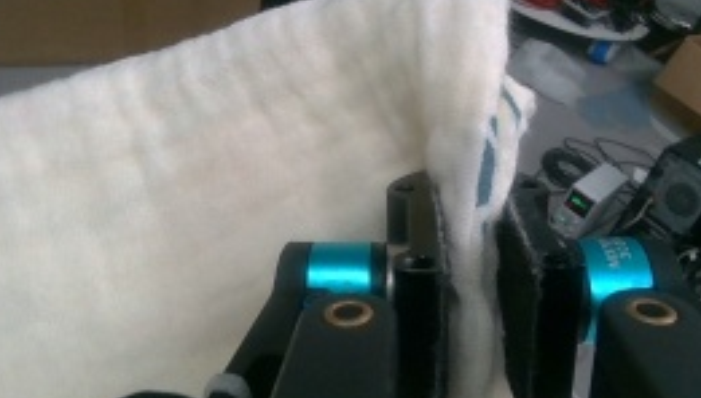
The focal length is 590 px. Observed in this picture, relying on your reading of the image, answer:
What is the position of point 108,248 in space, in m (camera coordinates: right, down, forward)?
(-0.072, 0.015, 0.181)

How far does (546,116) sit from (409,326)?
218.0 cm

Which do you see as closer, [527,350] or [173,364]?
[527,350]

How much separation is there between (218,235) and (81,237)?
41 millimetres

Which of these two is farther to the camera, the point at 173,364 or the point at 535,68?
the point at 535,68

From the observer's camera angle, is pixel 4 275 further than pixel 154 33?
No

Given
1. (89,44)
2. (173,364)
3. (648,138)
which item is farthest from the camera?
(648,138)

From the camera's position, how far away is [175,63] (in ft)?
0.636

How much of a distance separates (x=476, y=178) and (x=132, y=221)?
11.9cm

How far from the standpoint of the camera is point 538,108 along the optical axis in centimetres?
214.3

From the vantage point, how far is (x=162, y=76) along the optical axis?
0.193 m

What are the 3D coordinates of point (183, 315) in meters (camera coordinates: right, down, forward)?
(-0.048, 0.034, 0.174)

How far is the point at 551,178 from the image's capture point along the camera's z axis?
1.774 m

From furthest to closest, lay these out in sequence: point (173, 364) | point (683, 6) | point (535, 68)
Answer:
point (683, 6) > point (535, 68) > point (173, 364)

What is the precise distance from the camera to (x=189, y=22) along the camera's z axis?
172.3 centimetres

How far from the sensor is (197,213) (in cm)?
18.0

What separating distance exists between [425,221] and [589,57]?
9.114 ft

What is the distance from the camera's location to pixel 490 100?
0.114 meters

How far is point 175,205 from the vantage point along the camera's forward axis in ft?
0.596

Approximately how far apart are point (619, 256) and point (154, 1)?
1.732 m

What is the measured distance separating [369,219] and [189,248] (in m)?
0.055

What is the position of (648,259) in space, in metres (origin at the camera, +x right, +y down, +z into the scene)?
(0.043, 0.009, 0.080)

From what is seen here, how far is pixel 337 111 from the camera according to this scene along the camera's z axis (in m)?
0.173
